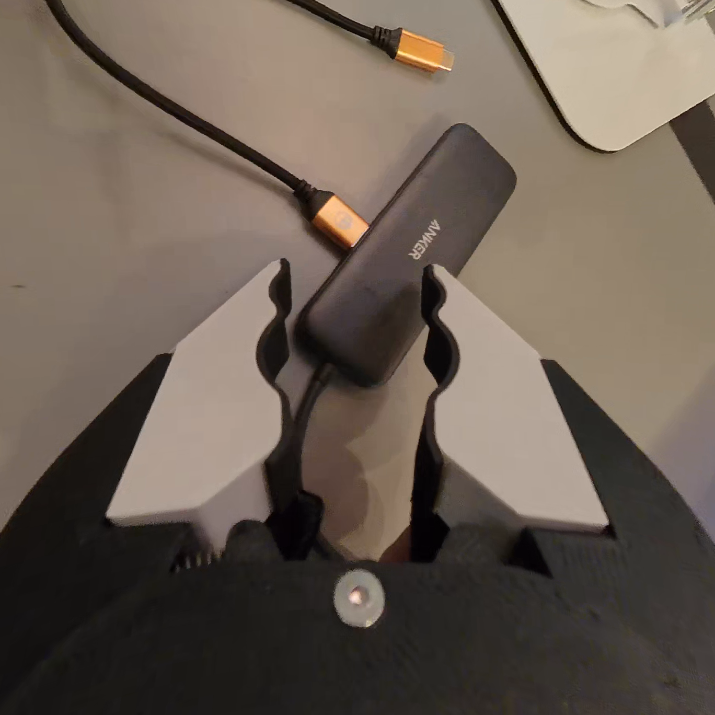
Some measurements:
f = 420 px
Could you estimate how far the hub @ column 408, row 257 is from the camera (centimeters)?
15.7 cm, roughly.
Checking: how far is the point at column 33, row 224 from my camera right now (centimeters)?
Its depth is about 12.5 cm.
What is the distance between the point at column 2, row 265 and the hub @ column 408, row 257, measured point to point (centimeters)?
About 13.0 cm.
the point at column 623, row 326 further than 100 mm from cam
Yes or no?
Yes
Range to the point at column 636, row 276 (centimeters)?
It's roughly 21.5 cm from the lens.
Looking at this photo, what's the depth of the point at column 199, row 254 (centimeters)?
Depth: 14.2 cm.
